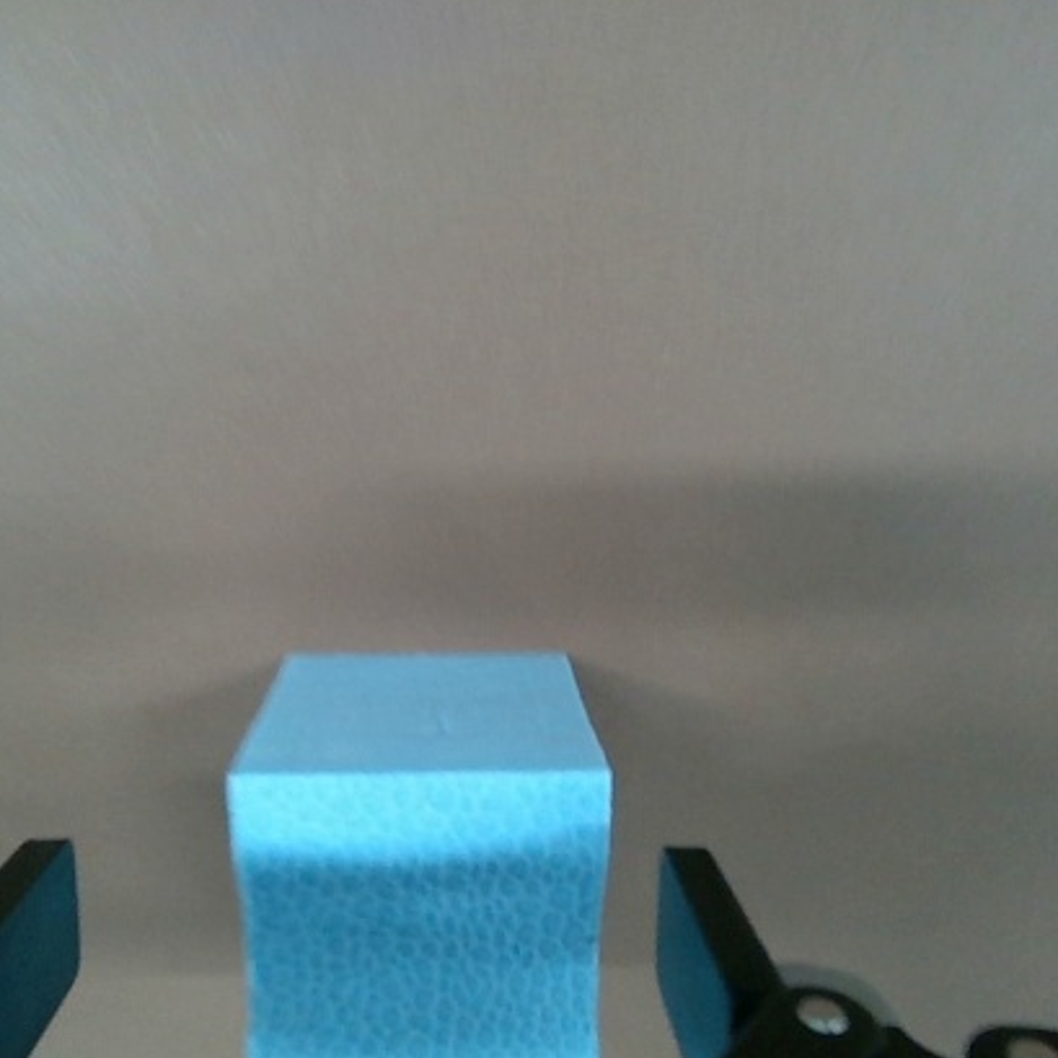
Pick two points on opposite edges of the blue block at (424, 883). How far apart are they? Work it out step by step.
Real size ≈ 5.5 cm
Edge pixels: (239, 883), (604, 883)
Size in pixels = 604 − 239 = 365 px
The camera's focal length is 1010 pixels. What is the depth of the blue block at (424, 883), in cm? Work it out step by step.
Distance from the camera = focal length × real size ÷ size in pixels = 1010 × 5.5 ÷ 365 = 15.2 cm
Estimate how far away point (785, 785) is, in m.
0.216
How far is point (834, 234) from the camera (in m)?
0.197
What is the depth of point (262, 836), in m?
0.149
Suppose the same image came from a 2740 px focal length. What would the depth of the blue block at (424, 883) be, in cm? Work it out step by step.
Distance from the camera = focal length × real size ÷ size in pixels = 2740 × 5.5 ÷ 365 = 41.3 cm
